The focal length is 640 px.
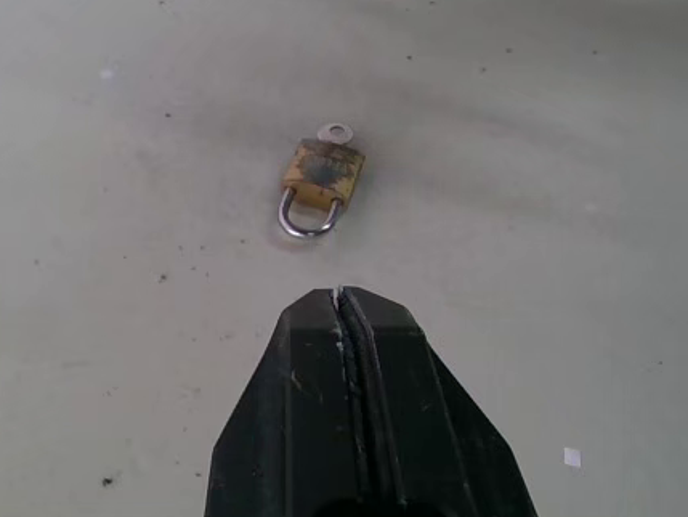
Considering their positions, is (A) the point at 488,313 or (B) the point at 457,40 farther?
(B) the point at 457,40

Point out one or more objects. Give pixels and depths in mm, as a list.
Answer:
- brass padlock (321, 174): 215 mm
- key (332, 129): 241 mm

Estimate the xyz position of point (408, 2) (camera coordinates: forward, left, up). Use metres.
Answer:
(0.298, -0.029, 0.119)

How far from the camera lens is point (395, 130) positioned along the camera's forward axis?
245 millimetres

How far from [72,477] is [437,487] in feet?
0.402

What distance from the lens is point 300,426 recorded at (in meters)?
0.065

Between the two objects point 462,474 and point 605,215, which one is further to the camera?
point 605,215

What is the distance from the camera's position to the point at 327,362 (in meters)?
0.074

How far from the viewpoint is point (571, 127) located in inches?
10.18

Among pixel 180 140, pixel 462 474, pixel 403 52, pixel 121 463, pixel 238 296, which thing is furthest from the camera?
pixel 403 52

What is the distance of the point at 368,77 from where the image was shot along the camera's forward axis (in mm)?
261

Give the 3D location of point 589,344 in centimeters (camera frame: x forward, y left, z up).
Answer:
(19.9, -7.4, -2.6)

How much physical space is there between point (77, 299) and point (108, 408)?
0.037 m

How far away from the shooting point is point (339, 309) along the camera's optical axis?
0.293ft

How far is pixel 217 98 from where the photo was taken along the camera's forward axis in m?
0.243

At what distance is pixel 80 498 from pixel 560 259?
0.163 meters

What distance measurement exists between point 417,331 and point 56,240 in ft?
0.504

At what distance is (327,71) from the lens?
10.27 inches
